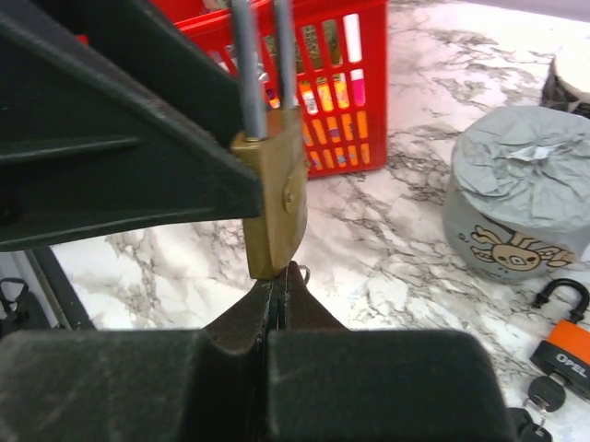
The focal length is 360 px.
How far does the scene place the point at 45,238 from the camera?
0.323ft

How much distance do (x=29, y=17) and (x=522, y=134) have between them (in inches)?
11.66

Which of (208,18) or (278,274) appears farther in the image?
(208,18)

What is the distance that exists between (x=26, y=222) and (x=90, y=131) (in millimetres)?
35

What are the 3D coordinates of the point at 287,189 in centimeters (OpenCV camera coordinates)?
(-0.3, -1.1, 11.8)

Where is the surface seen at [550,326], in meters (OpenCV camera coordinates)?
(0.215, 0.088, 0.304)

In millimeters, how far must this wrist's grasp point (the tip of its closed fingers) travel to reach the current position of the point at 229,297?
279

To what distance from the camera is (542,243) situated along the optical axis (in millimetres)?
261

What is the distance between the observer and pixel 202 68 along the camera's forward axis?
141 millimetres

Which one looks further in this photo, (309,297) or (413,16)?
(413,16)

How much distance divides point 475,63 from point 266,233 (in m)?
0.50

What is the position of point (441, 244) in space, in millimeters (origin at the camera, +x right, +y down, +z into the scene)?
(147, 22, 369)

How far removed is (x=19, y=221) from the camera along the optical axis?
0.333 feet

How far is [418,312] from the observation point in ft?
1.12

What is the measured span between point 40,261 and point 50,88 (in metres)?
0.57

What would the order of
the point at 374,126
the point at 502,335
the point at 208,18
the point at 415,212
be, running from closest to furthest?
the point at 208,18 → the point at 502,335 → the point at 374,126 → the point at 415,212

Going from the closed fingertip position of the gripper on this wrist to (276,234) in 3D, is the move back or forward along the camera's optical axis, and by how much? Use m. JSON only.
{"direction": "back", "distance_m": 0.032}

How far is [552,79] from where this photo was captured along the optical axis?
1.059ft

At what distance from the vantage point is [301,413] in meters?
0.03

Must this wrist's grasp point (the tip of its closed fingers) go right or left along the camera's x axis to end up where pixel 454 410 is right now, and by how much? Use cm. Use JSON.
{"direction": "right", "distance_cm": 1.9}

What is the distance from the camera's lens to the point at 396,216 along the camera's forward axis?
1.314ft

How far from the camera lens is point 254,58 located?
0.10m

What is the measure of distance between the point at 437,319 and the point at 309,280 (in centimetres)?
13.4

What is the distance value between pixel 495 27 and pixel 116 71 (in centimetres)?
58.4

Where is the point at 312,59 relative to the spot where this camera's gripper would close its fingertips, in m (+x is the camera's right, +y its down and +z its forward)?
(0.018, -0.155, 0.149)

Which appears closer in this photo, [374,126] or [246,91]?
[246,91]

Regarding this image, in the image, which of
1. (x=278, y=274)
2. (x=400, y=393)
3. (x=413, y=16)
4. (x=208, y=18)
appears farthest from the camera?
(x=413, y=16)
